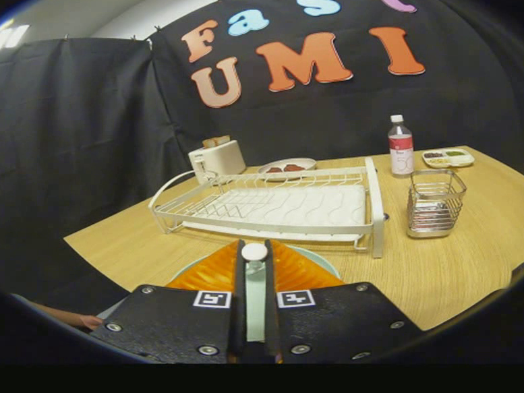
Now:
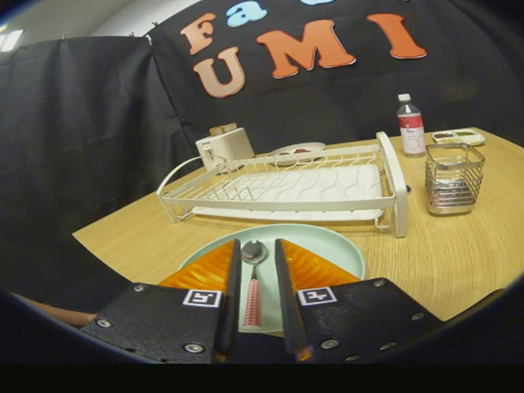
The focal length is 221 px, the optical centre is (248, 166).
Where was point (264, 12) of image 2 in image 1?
[265, 22]
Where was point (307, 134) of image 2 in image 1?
[300, 148]
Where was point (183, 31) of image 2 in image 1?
[184, 37]
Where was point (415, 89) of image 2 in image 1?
[409, 108]
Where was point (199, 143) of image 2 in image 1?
[191, 154]
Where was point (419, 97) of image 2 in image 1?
[414, 114]
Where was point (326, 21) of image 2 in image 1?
[327, 34]
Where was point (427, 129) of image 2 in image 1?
[417, 149]
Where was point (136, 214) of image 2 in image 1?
[128, 221]
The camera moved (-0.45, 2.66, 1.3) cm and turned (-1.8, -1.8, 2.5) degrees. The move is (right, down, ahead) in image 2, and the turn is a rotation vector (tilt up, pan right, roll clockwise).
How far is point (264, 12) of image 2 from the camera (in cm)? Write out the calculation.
In image 1: (265, 22)
Lens distortion: too large to triangulate
Estimated depth ≈ 71.0 cm
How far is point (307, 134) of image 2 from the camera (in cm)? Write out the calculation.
In image 1: (300, 148)
Lens distortion: too large to triangulate
Estimated depth ≈ 86.2 cm
